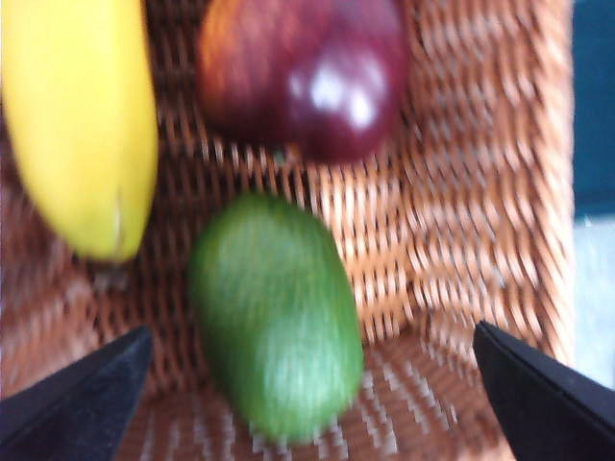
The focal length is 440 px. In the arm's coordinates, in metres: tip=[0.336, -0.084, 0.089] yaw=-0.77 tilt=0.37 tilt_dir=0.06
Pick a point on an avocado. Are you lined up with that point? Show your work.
Avocado: at (274, 318)
Going straight down, the gripper lands at: (315, 332)
Offset right in the picture ~ -0.012 m
Offset up in the picture ~ 0.004 m
Picture right, in the arm's axes = (cos(yaw), sin(yaw)) = (cos(-0.77), sin(-0.77)) = (0.718, -0.696)
Picture up, in the arm's axes = (-sin(yaw), cos(yaw)) = (0.696, 0.718)
Move = offset right * picture right + offset up * picture up = -0.012 * (0.718, -0.696) + 0.004 * (0.696, 0.718) = (-0.006, 0.011) m
New position = tip + move = (0.336, -0.084) + (-0.006, 0.011) = (0.330, -0.073) m
Length of the move = sqrt((-0.006)**2 + 0.011**2) = 0.013 m
Lined up (within 0.02 m)? 0.013 < 0.02, so yes
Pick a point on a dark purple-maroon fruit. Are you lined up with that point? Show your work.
Dark purple-maroon fruit: at (313, 73)
Going straight down, the gripper lands at: (315, 332)
Offset right in the picture ~ -0.002 m
Offset up in the picture ~ 0.071 m
Picture right, in the arm's axes = (cos(yaw), sin(yaw)) = (cos(-0.77), sin(-0.77)) = (0.718, -0.696)
Picture up, in the arm's axes = (-sin(yaw), cos(yaw)) = (0.696, 0.718)
Move = offset right * picture right + offset up * picture up = -0.002 * (0.718, -0.696) + 0.071 * (0.696, 0.718) = (0.048, 0.052) m
New position = tip + move = (0.336, -0.084) + (0.048, 0.052) = (0.384, -0.032) m
Length of the move = sqrt(0.048**2 + 0.052**2) = 0.071 m
Lined up (within 0.02 m)? 0.071 >= 0.02, so no
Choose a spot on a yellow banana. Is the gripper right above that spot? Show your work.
Yellow banana: at (81, 124)
Going straight down, the gripper lands at: (315, 332)
Offset right in the picture ~ -0.061 m
Offset up in the picture ~ 0.059 m
Picture right, in the arm's axes = (cos(yaw), sin(yaw)) = (cos(-0.77), sin(-0.77)) = (0.718, -0.696)
Picture up, in the arm's axes = (-sin(yaw), cos(yaw)) = (0.696, 0.718)
Move = offset right * picture right + offset up * picture up = -0.061 * (0.718, -0.696) + 0.059 * (0.696, 0.718) = (-0.003, 0.085) m
New position = tip + move = (0.336, -0.084) + (-0.003, 0.085) = (0.333, 0.001) m
Length of the move = sqrt((-0.003)**2 + 0.085**2) = 0.085 m
Lined up (within 0.02 m)? 0.085 >= 0.02, so no
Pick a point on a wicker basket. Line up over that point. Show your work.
Wicker basket: at (461, 192)
Going straight down, the gripper lands at: (315, 332)
Offset right in the picture ~ 0.063 m
Offset up in the picture ~ 0.040 m
Picture right, in the arm's axes = (cos(yaw), sin(yaw)) = (cos(-0.77), sin(-0.77)) = (0.718, -0.696)
Picture up, in the arm's axes = (-sin(yaw), cos(yaw)) = (0.696, 0.718)
Move = offset right * picture right + offset up * picture up = 0.063 * (0.718, -0.696) + 0.040 * (0.696, 0.718) = (0.073, -0.015) m
New position = tip + move = (0.336, -0.084) + (0.073, -0.015) = (0.409, -0.099) m
Length of the move = sqrt(0.073**2 + (-0.015)**2) = 0.075 m
Lined up already (within 0.02 m)? 0.075 >= 0.02, so no
